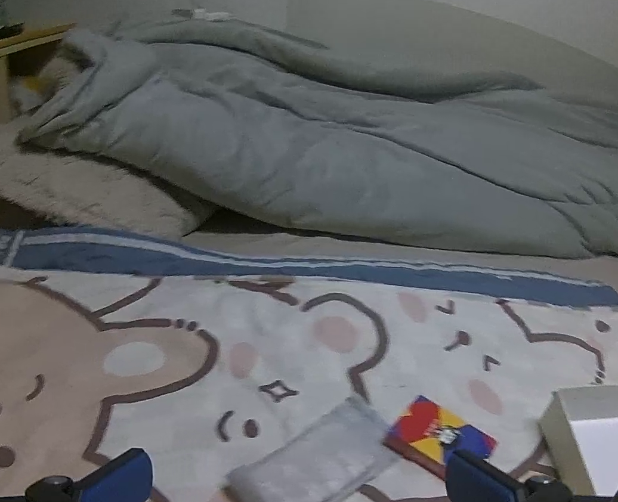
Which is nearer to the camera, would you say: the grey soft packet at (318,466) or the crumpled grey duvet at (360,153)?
the grey soft packet
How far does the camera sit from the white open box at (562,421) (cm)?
roughly 34.6cm
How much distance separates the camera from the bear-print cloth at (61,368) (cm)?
roughly 39.2cm
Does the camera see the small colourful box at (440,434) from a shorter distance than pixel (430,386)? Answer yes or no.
yes
